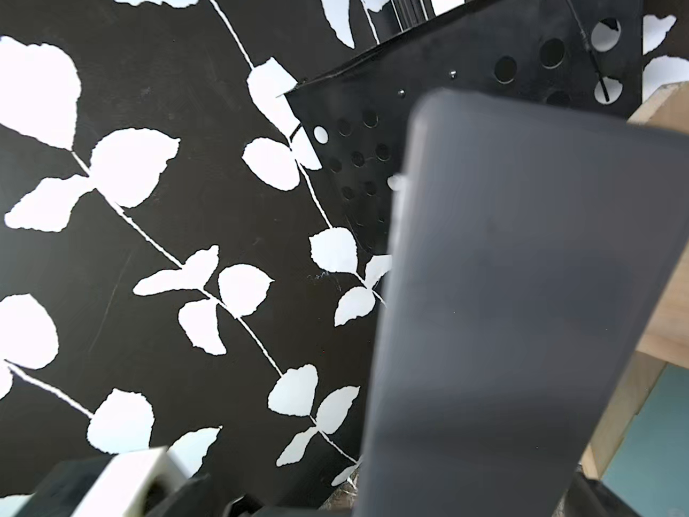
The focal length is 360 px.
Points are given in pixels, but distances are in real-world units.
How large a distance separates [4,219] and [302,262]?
345 millimetres

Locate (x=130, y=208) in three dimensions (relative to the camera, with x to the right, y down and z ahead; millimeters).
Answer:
(-263, -56, 494)

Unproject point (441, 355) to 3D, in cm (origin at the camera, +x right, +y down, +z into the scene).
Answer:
(2.6, 2.4, 9.3)

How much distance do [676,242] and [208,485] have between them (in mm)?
123

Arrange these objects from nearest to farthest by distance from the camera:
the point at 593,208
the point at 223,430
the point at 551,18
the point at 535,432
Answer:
the point at 593,208 → the point at 535,432 → the point at 551,18 → the point at 223,430

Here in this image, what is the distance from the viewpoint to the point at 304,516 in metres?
0.174

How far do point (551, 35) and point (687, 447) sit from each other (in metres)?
0.359

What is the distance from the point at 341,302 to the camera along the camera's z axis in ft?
2.167

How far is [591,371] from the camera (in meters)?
0.085

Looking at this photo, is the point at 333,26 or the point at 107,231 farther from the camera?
the point at 333,26

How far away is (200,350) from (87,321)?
0.139m

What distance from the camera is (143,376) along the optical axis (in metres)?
0.534

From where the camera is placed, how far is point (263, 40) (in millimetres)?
529

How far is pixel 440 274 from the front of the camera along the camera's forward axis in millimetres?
85

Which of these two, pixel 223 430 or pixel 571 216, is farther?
pixel 223 430

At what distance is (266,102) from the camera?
544 mm

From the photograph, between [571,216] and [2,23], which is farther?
[2,23]

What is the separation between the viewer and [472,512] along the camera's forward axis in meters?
0.110

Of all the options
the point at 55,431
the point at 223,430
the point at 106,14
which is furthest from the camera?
the point at 223,430

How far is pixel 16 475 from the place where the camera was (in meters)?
0.485

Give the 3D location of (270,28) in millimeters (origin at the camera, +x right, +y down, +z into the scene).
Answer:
(-96, -289, 531)

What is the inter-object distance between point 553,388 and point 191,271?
524 millimetres

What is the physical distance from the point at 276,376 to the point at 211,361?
0.112 metres
